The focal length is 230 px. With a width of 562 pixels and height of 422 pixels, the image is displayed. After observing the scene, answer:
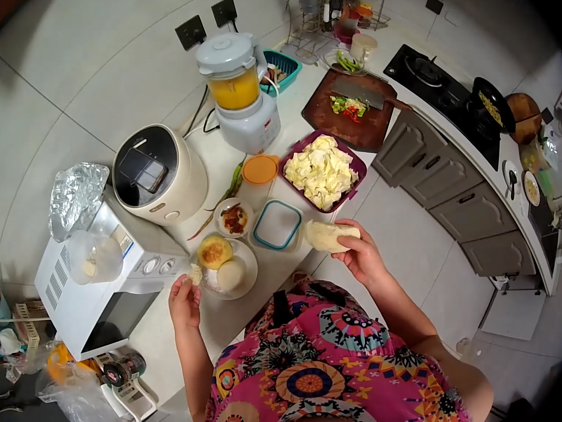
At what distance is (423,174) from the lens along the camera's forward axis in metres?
1.104

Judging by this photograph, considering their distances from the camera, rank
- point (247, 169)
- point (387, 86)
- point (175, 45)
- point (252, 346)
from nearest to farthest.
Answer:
point (252, 346) < point (175, 45) < point (247, 169) < point (387, 86)

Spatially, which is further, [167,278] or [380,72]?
[380,72]

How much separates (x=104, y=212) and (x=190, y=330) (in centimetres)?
33.7

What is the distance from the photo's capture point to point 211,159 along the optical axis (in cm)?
71.1

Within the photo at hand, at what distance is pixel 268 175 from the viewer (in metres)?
0.664

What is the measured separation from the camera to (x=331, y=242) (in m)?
0.367

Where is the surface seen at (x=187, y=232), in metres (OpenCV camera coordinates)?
(-0.287, 0.067, 0.650)

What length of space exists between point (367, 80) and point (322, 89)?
22.5 cm

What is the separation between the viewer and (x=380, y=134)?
70.4 cm

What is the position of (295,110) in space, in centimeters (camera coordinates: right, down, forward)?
(5.7, -35.5, 74.5)

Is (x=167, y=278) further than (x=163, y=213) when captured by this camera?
Yes

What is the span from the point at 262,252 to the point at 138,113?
0.528m

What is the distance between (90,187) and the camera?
0.416 m

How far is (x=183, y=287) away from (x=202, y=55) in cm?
48.6

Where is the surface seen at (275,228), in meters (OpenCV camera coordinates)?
(-0.013, 0.047, 0.601)

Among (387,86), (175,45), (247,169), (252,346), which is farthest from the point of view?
(387,86)

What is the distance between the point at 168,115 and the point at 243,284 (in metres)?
0.557

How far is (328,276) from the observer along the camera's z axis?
1260 mm

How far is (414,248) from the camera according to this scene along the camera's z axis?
4.486 ft

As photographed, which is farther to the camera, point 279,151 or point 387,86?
point 387,86

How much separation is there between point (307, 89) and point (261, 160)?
0.360 metres

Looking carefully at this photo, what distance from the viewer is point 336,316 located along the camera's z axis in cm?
27.4
